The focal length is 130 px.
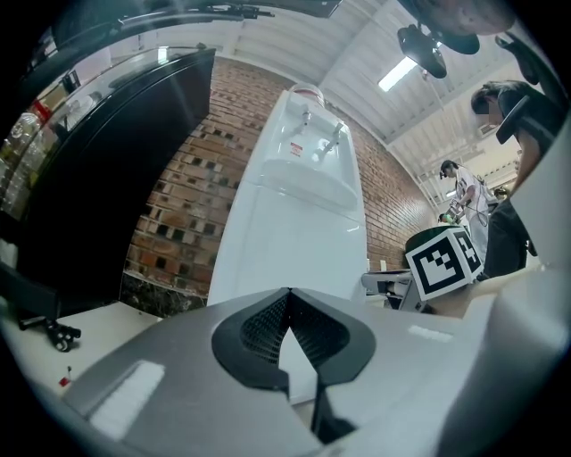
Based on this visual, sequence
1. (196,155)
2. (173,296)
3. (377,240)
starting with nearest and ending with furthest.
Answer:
(173,296)
(196,155)
(377,240)

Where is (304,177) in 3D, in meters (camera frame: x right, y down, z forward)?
(0.032, -0.088, 0.234)

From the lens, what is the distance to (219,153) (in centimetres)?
60.6

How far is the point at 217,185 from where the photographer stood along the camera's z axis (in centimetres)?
56.8

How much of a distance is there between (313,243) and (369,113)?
285.6 centimetres

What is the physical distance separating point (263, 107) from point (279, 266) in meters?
1.188

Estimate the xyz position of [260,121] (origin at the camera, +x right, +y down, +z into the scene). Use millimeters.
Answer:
(-177, -717, 784)

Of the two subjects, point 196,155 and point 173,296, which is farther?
point 196,155

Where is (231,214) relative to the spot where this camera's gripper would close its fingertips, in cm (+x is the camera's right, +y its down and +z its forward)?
(-8.5, -6.9, 7.1)

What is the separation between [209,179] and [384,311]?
0.700 meters

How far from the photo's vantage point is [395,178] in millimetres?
1640

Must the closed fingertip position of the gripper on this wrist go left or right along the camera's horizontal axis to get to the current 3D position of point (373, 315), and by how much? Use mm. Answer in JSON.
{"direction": "right", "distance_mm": 41}

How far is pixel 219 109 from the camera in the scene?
0.671m

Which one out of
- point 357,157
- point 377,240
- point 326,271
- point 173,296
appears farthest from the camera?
point 357,157

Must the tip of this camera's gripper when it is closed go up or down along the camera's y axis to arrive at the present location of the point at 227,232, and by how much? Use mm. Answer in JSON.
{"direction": "up", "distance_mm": 44}

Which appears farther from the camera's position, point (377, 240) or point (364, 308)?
point (377, 240)

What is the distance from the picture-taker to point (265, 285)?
17.9 centimetres

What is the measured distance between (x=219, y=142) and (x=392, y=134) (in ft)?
10.098

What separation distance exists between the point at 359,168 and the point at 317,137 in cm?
103.9

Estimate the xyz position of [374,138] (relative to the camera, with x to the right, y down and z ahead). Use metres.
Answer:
(1.433, -1.425, 1.745)

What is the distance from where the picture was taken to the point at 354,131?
1.440 metres

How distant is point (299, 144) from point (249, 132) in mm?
594

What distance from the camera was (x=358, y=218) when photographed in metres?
0.295

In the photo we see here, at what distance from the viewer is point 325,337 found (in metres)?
0.067

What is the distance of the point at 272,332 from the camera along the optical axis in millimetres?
81

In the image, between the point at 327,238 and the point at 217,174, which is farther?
the point at 217,174

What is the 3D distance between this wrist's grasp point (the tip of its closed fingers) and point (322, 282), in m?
0.124
